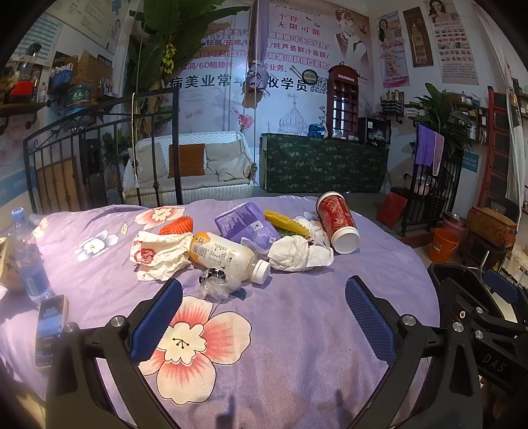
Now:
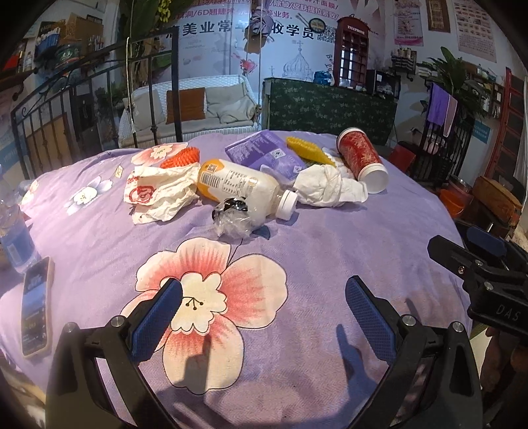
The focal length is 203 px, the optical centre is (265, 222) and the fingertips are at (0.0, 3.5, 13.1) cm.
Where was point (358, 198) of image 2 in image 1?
[324, 262]
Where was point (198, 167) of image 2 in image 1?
[191, 236]
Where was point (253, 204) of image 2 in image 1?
[230, 273]
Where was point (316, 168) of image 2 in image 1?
[288, 239]
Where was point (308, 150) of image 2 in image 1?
[282, 222]
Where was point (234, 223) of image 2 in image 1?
[215, 288]
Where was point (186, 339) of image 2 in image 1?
[175, 367]
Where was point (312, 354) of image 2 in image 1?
[263, 385]
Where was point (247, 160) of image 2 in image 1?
[231, 230]
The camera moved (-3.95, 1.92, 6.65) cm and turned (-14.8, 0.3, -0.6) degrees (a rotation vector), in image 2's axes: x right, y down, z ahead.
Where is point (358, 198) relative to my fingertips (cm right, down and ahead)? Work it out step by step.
In image 1: (324, 262)
Lens distortion: too large to triangulate
Depth by eye ≈ 28.3 cm
Right of the camera ≈ 14.1 cm
Down from the camera ≈ -3.6 cm
From the fingertips = (right, down, depth) - fingertips = (14.1, -3.6, 28.3) - (0.0, 3.5, 13.1) = (14.1, -7.1, 15.2) cm
Would closing now pinch that exact spot? no
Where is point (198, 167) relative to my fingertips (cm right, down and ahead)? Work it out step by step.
In image 1: (191, 236)
Lens distortion: too large to triangulate
Depth by eye ≈ 32.2 cm
Right of the camera ≈ -11.3 cm
Down from the camera ≈ -9.3 cm
From the fingertips = (right, down, depth) - fingertips = (-11.3, -9.3, 32.2) - (0.0, 3.5, 13.1) = (-11.3, -12.8, 19.1) cm
Would closing now pinch that exact spot? no
